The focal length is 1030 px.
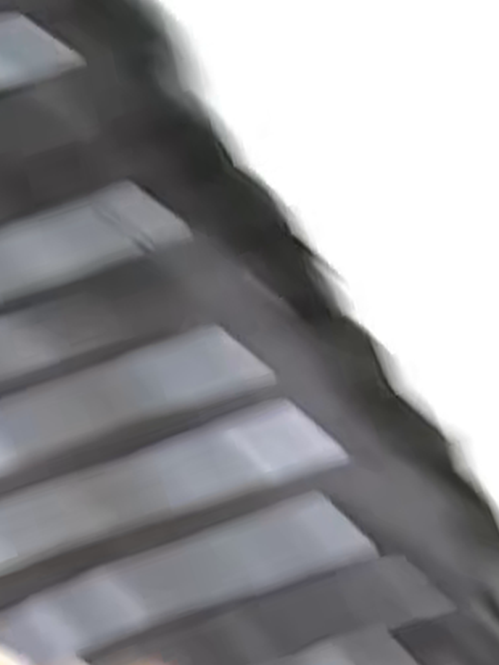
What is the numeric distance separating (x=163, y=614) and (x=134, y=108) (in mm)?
197

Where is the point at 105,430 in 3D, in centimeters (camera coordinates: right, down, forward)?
(-5.4, 3.7, 38.5)

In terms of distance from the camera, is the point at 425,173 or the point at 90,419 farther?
the point at 425,173

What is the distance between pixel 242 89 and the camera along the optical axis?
0.670 meters

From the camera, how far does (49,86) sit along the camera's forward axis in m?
0.419

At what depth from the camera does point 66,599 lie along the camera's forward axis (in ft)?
1.191

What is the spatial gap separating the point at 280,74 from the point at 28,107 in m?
0.288

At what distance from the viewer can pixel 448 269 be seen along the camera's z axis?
72.7 centimetres

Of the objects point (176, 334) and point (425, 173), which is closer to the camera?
point (176, 334)

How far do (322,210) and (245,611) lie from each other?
0.396 m

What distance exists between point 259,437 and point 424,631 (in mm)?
92

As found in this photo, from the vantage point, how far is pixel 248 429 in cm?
38.4

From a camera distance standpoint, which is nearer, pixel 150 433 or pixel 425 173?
pixel 150 433

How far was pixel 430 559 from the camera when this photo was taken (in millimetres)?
378

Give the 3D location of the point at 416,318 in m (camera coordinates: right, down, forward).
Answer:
(0.112, -0.008, 0.728)

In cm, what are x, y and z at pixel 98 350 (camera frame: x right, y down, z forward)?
(-5.7, 0.7, 39.1)

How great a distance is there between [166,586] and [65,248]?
138 mm

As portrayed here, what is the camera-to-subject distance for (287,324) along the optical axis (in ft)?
1.290

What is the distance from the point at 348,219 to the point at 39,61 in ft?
1.093

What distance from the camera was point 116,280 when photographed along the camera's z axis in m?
0.397

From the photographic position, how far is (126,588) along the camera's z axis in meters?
0.366
